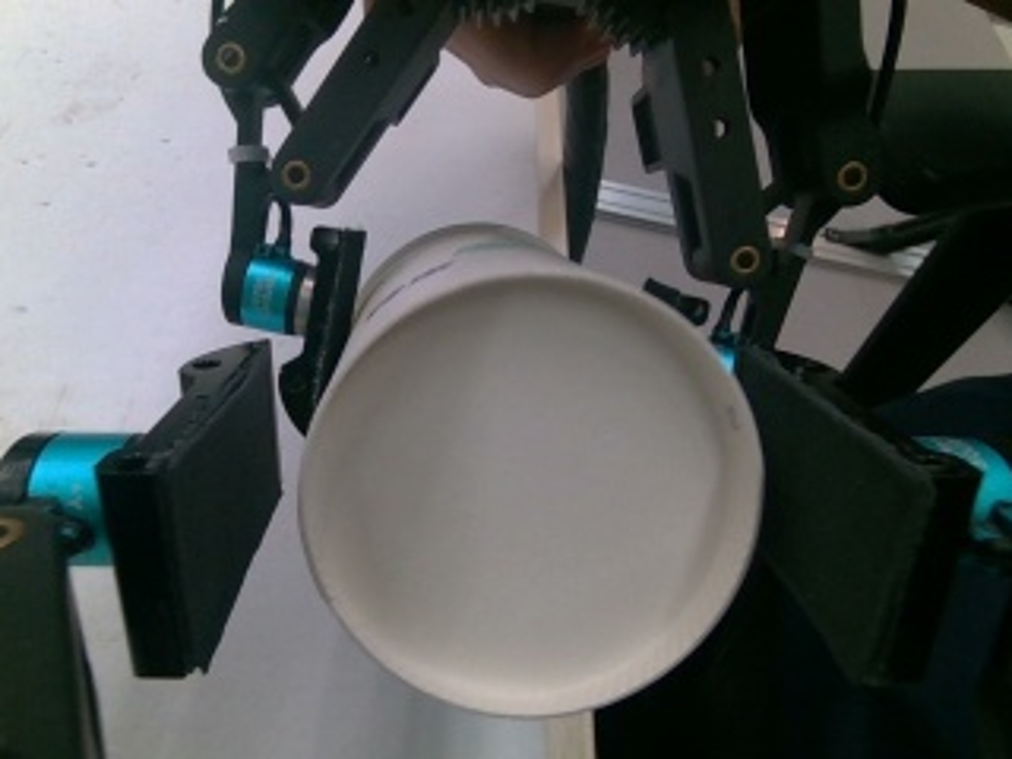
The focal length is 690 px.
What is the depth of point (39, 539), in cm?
6.7
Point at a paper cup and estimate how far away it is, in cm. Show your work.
Location: (529, 472)
Edge pixels: (320, 402), (745, 567)
Size in pixels = sqrt((745 - 320)^2 + (567 - 402)^2) = 456 px
True size ≈ 5.1 cm
Depth = focal length * true size / size in pixels = 690 * 5.1 / 456 = 7.7 cm
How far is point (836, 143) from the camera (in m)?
0.118
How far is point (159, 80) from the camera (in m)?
0.329
